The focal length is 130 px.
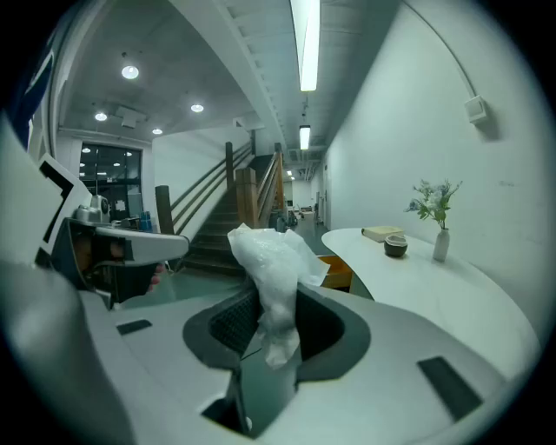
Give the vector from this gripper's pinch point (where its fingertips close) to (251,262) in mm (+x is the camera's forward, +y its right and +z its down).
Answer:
(-10, -13, -21)

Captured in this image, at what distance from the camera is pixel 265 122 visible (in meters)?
1.999

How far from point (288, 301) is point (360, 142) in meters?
1.777

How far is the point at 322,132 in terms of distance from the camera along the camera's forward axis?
108.42 inches

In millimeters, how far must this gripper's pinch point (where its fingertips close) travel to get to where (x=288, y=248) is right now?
35

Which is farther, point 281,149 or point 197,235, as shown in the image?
point 281,149

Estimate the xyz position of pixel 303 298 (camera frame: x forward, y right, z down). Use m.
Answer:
(0.083, 0.018, 0.054)

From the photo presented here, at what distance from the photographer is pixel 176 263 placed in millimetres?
1679

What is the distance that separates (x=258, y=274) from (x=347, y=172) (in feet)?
7.069

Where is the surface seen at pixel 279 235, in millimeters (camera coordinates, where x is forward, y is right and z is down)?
(115, 1, 12)

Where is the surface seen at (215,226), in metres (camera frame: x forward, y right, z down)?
(2.278, -1.134, 0.092)

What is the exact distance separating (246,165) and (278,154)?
1.730 metres

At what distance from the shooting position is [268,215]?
2.424 m

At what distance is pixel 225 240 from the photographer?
6.642 feet

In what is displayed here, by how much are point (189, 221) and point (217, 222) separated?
0.509m

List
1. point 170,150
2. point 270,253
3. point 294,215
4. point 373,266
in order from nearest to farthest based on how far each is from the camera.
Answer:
point 270,253 < point 373,266 < point 170,150 < point 294,215

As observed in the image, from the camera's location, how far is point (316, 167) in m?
4.455

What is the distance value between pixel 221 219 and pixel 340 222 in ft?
7.510

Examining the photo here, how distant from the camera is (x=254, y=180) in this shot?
125.3 centimetres

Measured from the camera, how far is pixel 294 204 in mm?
5089

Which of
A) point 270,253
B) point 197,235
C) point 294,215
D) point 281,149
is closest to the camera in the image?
point 270,253

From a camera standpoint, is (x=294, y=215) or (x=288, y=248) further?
(x=294, y=215)

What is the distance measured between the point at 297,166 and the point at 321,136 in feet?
5.336

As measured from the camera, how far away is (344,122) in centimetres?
159.5

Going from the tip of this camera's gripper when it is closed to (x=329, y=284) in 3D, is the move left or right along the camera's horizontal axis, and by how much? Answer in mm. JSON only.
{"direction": "right", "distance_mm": 267}

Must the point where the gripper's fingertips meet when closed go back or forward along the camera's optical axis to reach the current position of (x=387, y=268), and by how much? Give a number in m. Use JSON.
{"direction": "forward", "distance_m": 0.257}

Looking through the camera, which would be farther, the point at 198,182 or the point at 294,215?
the point at 294,215
